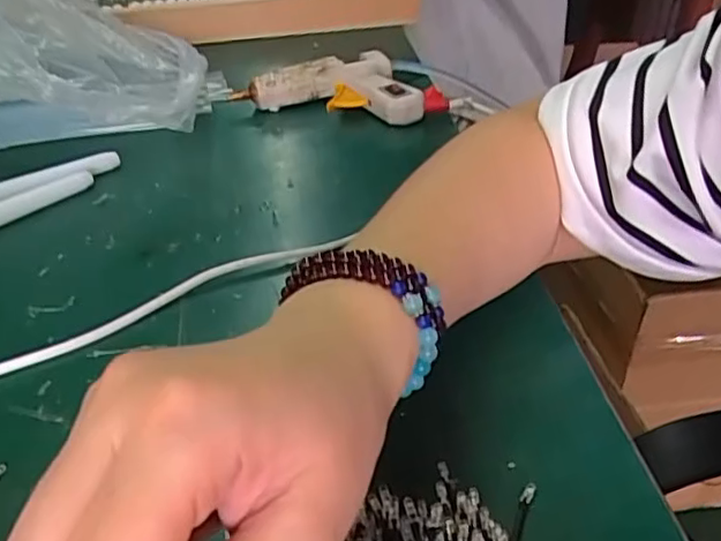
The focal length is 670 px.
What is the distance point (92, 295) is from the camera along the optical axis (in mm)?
361

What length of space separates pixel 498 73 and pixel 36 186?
787 mm

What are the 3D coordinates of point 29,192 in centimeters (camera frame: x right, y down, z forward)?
(-21.6, -5.1, 43.7)

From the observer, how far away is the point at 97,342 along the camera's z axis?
1.075ft

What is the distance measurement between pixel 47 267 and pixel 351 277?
244 millimetres

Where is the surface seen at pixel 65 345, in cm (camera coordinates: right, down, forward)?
(-14.4, 3.7, 32.5)

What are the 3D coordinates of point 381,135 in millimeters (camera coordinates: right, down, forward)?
(16, -103, 516)

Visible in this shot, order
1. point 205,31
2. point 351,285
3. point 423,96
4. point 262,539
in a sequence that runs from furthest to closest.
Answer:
point 205,31 > point 423,96 > point 351,285 > point 262,539

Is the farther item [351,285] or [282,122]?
[282,122]

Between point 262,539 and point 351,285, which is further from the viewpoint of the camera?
point 351,285

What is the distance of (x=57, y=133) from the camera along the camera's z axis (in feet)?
1.691

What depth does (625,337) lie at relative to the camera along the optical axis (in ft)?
2.781

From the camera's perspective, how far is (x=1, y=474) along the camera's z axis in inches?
10.45

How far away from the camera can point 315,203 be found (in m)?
0.433

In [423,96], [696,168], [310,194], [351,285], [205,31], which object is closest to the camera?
[351,285]

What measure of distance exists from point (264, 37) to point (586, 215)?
509 mm

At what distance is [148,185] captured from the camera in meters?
0.464

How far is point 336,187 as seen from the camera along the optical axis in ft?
1.503

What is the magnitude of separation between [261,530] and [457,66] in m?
0.971

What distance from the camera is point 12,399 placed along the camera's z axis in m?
0.300

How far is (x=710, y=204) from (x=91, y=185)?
14.94 inches

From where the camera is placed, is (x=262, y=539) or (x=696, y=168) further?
(x=696, y=168)

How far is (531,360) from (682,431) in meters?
0.160
